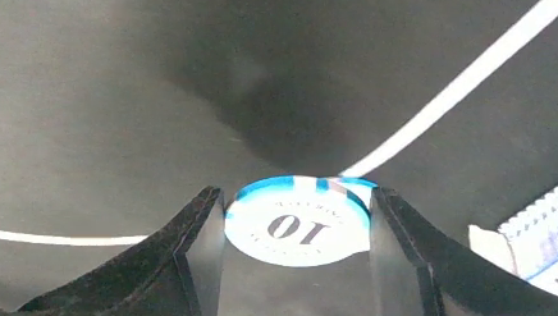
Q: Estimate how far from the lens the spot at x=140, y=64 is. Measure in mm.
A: The depth is 154 millimeters.
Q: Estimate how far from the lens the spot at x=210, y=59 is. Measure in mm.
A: The depth is 150 millimeters.
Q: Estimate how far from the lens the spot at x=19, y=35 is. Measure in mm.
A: The depth is 149 millimeters.
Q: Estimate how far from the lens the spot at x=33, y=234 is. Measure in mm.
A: The depth is 221 millimeters.
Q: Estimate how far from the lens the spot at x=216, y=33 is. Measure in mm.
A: The depth is 144 millimeters.
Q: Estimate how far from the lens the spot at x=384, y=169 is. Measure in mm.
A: The depth is 178 millimeters.
